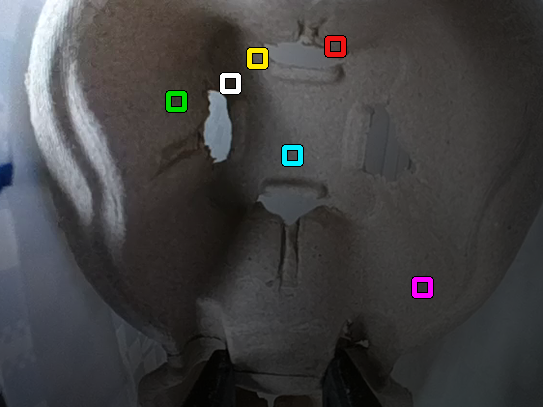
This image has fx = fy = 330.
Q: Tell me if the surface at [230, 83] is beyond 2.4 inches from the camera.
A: yes
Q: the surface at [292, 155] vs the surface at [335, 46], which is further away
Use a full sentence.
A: Given the surface at [292, 155] and the surface at [335, 46], the farther one from the lens is the surface at [292, 155].
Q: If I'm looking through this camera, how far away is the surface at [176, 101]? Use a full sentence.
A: From where the picture was taken, the surface at [176, 101] is about 2.8 inches away.
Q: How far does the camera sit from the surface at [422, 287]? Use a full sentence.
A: Looking through the camera, the surface at [422, 287] is about 3.0 inches away.
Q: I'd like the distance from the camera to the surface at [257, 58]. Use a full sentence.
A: The depth of the surface at [257, 58] is 3.1 inches.
